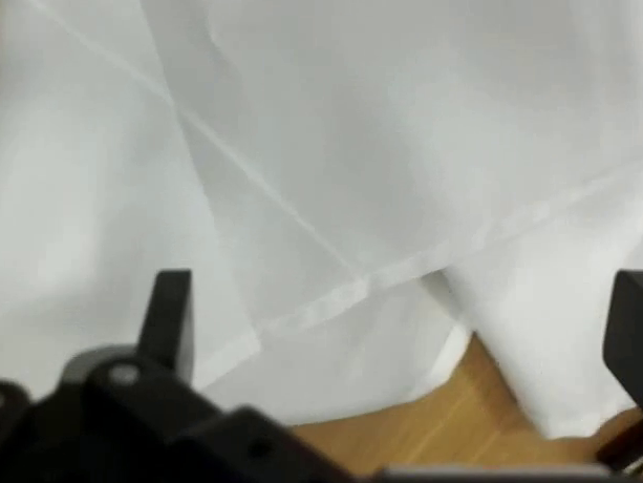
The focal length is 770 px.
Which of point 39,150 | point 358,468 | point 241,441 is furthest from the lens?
point 358,468

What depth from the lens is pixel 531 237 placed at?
340mm

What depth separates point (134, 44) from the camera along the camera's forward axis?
26.5 centimetres

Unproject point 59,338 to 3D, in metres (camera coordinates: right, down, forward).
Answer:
(-0.099, 0.037, 0.283)

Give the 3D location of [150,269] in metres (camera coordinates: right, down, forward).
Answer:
(-0.066, 0.011, 0.290)

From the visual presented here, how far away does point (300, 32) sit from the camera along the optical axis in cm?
27.5

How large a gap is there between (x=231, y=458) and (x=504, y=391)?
30.2cm

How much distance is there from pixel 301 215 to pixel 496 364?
128mm

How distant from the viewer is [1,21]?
249mm

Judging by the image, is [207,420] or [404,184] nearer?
[207,420]

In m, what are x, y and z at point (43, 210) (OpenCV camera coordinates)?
(-0.100, -0.011, 0.268)

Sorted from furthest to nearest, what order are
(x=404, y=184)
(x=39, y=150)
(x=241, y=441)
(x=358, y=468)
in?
(x=358, y=468) > (x=404, y=184) > (x=39, y=150) > (x=241, y=441)

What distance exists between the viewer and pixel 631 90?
0.996 ft

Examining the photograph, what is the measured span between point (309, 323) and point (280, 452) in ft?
0.742

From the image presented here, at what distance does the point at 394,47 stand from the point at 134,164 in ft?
0.341

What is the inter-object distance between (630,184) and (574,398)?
0.327ft

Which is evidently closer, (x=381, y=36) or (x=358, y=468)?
(x=381, y=36)

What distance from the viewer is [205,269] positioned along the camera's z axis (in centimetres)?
29.7

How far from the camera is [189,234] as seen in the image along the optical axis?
0.959 ft

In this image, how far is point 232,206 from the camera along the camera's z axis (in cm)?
29.5

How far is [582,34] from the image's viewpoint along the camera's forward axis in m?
0.288

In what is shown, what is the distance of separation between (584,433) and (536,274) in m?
0.083

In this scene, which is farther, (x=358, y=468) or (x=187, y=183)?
(x=358, y=468)
